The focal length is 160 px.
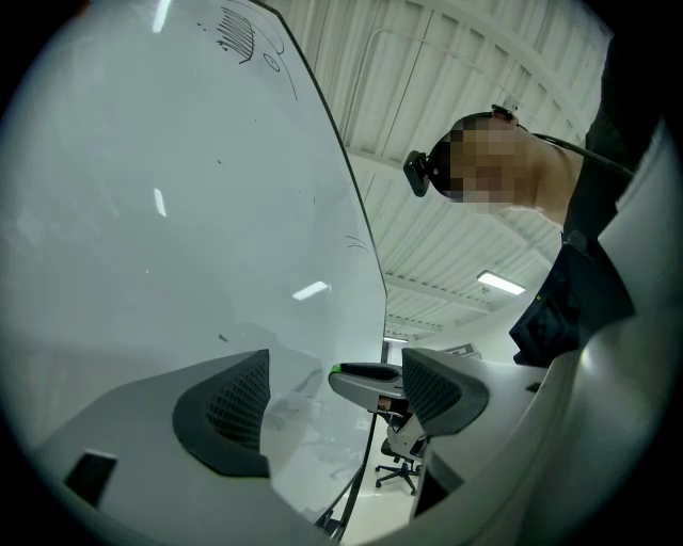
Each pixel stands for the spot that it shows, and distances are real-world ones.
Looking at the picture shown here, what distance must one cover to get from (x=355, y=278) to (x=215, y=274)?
31.6cm

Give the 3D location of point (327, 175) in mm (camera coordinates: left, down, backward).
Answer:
(27, -177, -268)

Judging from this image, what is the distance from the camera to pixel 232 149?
100 mm

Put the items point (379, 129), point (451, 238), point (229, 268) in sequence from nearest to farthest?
point (229, 268), point (379, 129), point (451, 238)

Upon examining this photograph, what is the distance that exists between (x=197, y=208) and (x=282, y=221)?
0.282 ft

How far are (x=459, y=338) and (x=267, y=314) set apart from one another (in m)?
4.744

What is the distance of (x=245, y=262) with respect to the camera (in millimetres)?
119

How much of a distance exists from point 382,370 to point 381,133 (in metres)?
1.625

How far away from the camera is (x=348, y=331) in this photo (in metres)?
0.325

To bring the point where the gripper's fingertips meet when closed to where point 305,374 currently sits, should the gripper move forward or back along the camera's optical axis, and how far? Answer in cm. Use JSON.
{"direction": "forward", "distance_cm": 6.9}

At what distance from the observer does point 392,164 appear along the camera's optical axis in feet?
4.056

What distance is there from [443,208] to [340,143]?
1670mm

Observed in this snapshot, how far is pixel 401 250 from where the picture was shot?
219.8 centimetres

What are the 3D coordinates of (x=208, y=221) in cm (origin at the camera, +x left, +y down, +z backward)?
(9.1, -3.5, -8.9)

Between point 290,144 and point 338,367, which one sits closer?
point 290,144

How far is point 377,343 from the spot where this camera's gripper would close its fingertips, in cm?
59.4

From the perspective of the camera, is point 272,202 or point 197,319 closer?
point 197,319

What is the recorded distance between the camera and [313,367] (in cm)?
19.6

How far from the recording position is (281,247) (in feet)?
0.519

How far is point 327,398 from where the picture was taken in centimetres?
22.2

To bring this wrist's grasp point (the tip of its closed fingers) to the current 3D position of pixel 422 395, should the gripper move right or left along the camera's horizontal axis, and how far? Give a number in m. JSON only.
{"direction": "right", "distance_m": 0.032}

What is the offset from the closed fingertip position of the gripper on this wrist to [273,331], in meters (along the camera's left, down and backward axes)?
(0.072, 0.003, -0.031)

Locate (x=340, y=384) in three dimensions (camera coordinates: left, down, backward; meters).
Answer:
(0.001, 0.143, -0.180)

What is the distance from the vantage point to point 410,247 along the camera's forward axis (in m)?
2.125

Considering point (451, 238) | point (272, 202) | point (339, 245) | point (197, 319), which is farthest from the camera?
point (451, 238)

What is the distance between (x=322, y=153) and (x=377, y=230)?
6.054ft

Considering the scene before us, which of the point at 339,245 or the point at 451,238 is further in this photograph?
the point at 451,238
